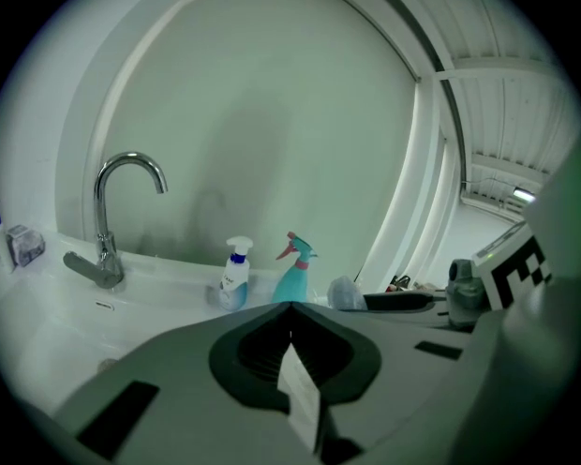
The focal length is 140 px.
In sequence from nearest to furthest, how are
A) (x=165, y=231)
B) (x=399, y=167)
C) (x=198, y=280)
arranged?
(x=198, y=280) → (x=165, y=231) → (x=399, y=167)

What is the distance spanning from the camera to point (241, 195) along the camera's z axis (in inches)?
18.72

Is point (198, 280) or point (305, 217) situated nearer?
point (198, 280)

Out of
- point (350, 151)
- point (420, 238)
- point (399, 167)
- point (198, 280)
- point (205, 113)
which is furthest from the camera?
point (420, 238)

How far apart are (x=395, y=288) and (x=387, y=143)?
49.73 inches

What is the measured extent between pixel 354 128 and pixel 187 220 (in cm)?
81.5

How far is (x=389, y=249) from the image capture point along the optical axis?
0.881 meters

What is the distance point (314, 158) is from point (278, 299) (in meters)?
0.527

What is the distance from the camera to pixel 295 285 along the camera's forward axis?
306mm

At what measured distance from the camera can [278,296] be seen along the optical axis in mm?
312

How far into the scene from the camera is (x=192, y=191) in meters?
0.401

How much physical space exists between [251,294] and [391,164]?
1052 mm

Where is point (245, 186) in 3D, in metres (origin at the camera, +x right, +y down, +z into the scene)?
(-0.159, -0.163, 0.469)

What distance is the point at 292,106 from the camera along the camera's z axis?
42.5cm

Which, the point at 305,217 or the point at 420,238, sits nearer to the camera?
the point at 305,217

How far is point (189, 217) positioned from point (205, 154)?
0.714ft

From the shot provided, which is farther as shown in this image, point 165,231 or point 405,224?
point 405,224

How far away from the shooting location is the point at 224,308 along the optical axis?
0.870 feet

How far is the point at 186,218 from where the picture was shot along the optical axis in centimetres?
41.8

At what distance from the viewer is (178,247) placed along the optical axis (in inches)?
17.12

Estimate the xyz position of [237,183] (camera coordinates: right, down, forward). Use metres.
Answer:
(-0.181, -0.169, 0.455)

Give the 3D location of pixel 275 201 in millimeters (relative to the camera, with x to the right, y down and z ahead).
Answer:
(-60, -122, 536)
